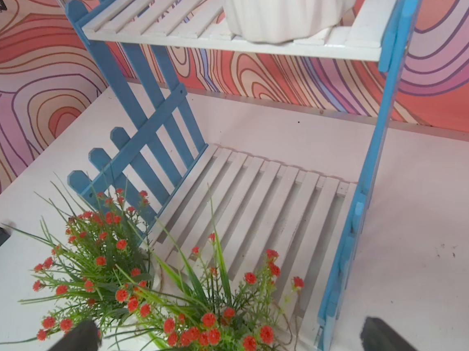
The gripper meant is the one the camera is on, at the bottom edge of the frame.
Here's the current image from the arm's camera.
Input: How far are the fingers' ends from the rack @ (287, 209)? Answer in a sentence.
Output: The straight-line distance between the gripper tips and the rack @ (287, 209) is 337 mm.
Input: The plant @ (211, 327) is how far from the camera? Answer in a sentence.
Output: The range from the camera to the plant @ (211, 327) is 193 mm.
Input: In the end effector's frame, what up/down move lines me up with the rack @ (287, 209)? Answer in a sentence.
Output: The up/down move of the end effector in its own frame that lines it up with the rack @ (287, 209) is 141 mm down.
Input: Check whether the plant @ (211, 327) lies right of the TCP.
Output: No
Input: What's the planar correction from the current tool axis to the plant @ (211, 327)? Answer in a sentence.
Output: The sideways and vertical offset from the gripper's axis to the plant @ (211, 327) is 18 mm left and 85 mm down.
